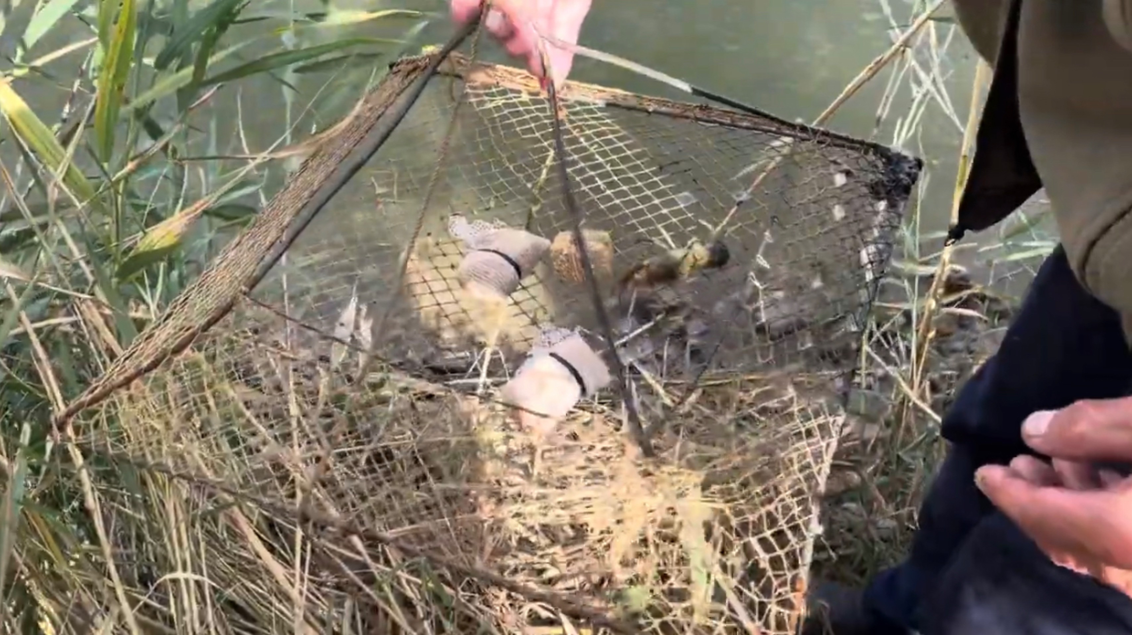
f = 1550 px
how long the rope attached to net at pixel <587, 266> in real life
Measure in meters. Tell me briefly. Probably 0.32 m.
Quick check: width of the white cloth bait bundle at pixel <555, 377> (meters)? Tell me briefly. Around 0.06 m, I'd say.
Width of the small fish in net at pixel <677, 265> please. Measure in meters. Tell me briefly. Just about 0.03 m.
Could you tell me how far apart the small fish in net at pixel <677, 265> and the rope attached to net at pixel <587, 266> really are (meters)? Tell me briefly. ~0.30 m
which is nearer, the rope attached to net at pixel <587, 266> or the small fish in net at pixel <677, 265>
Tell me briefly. The rope attached to net.
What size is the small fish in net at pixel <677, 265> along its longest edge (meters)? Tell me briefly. It's 0.11 m long.
